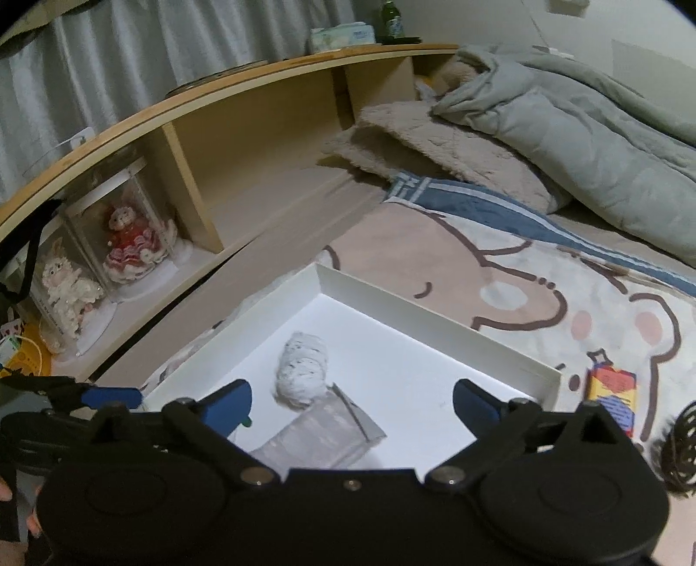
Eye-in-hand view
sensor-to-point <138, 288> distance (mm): 494
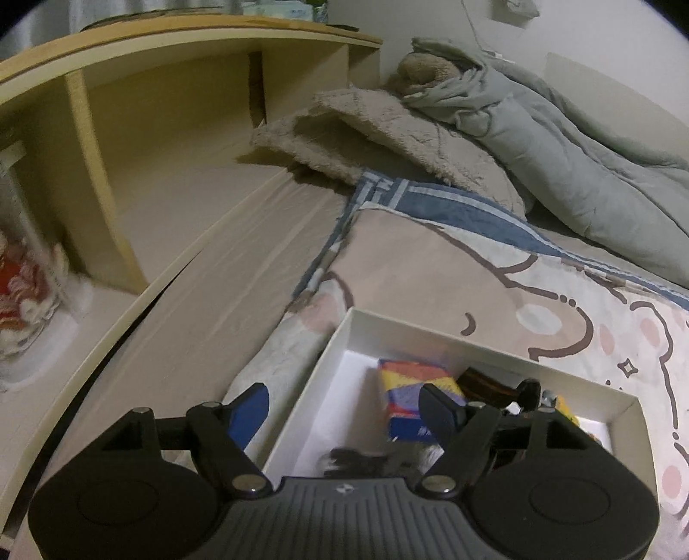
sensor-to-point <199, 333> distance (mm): 302
